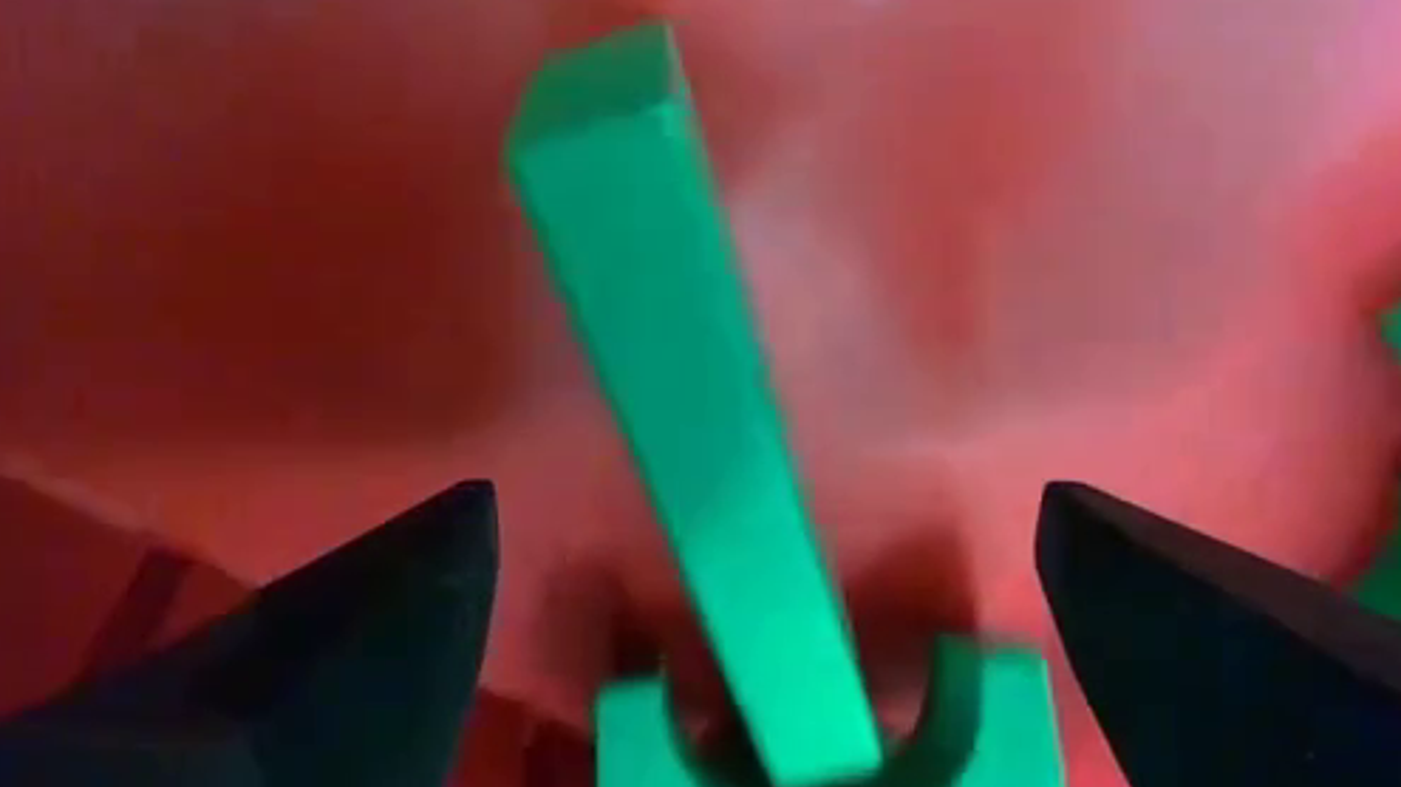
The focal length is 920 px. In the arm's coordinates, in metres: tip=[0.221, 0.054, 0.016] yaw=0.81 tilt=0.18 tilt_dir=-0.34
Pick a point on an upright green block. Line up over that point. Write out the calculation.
Upright green block: pixel (686, 451)
Going straight down, the gripper lands at: (771, 523)
Error right in the picture ≈ -0.011 m
Error up in the picture ≈ 0.017 m
Picture right, in the arm's axes = (cos(yaw), sin(yaw)) = (cos(0.81), sin(0.81)) = (0.689, 0.724)
Picture up, in the arm's axes = (-sin(yaw), cos(yaw)) = (-0.724, 0.689)
Move = error right * picture right + error up * picture up = -0.011 * (0.689, 0.724) + 0.017 * (-0.724, 0.689) = (-0.020, 0.004) m
Target = tip + move = (0.221, 0.054) + (-0.020, 0.004) = (0.201, 0.058) m
Distance to move = sqrt((-0.020)^2 + 0.004^2) = 0.02040 m
Lined up to begin with (within 0.02 m)? 0.02040 >= 0.02, so no
